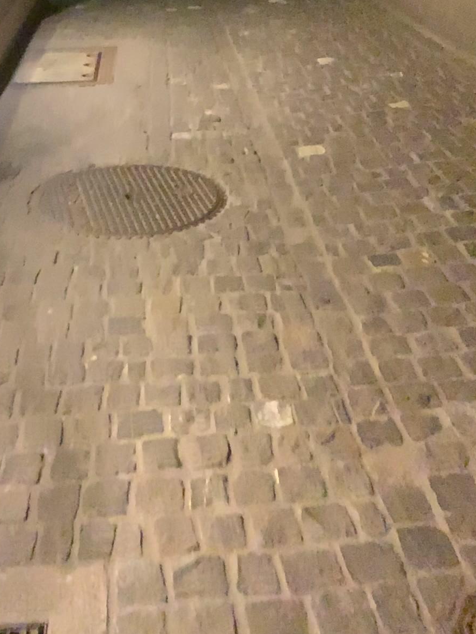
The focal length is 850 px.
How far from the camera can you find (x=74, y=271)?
8.88 feet

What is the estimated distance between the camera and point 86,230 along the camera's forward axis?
2951 millimetres

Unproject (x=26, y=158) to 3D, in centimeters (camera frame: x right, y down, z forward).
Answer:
(-90, -67, 356)

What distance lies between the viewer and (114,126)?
3.92 meters

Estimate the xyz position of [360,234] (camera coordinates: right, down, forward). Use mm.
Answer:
(415, -279, 2899)

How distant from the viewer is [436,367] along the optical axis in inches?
88.8

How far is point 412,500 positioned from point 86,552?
684 millimetres

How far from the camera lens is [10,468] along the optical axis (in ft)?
6.41

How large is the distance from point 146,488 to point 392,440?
58cm

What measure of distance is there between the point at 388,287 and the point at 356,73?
230 cm

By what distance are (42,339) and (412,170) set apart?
66.9 inches

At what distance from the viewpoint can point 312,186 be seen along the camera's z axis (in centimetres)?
328

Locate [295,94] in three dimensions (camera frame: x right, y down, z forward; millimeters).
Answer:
(299, -1140, 4294)

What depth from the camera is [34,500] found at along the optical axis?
1873 millimetres

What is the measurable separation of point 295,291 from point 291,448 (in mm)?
708

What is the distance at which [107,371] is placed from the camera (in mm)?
2270

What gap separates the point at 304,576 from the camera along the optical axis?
170 centimetres
